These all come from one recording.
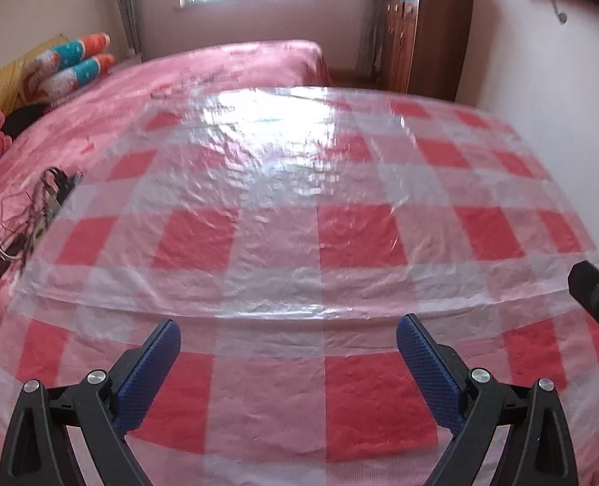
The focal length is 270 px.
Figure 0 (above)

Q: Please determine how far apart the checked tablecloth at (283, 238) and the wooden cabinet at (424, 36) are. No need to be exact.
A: 1.50 metres
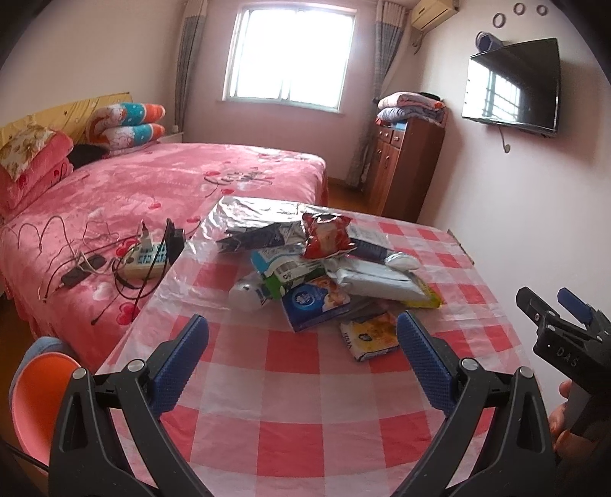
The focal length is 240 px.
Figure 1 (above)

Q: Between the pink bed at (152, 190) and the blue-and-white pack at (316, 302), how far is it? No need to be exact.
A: 0.87 metres
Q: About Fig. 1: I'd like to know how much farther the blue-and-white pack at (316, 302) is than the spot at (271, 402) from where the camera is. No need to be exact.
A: 0.07 metres
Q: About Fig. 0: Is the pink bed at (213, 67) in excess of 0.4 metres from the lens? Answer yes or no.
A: yes
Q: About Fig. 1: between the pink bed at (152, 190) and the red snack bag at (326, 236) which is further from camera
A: the pink bed
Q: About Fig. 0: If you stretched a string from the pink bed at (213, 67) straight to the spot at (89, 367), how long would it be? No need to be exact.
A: 1.10 metres
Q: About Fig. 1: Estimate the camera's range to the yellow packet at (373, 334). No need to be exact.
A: 0.26 metres
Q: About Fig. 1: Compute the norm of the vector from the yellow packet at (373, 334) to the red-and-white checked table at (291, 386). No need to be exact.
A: 0.11 metres
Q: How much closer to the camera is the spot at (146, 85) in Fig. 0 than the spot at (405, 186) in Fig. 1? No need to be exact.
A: 0.76 metres
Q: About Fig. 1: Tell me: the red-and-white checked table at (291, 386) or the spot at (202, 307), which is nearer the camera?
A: the red-and-white checked table at (291, 386)
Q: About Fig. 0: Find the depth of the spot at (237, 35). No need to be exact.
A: 1.90 metres
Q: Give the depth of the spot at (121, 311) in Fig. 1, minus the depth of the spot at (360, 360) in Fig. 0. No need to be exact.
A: 0.19 metres
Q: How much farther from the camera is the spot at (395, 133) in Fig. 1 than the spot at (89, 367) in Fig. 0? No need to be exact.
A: 1.46 metres
